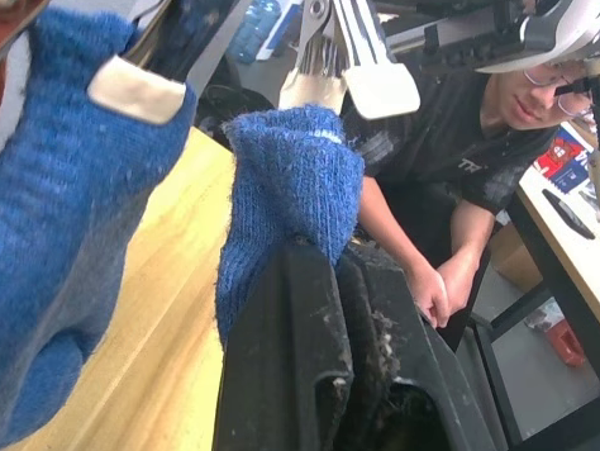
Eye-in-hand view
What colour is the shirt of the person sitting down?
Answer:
Black.
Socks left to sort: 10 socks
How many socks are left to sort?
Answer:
There are 10 socks left to sort.
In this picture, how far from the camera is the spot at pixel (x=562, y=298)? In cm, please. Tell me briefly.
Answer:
Close to 84.4 centimeters.
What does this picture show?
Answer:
Robot grippers are holding knitted fabric above a wooden table while a person in glasses sits nearby.
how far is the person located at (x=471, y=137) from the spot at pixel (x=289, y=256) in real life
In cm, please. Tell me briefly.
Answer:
Around 90.1 centimeters.
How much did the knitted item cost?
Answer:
Can't tell from the photo.
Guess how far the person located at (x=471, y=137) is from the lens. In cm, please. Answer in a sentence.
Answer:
The depth is 91.3 centimeters.
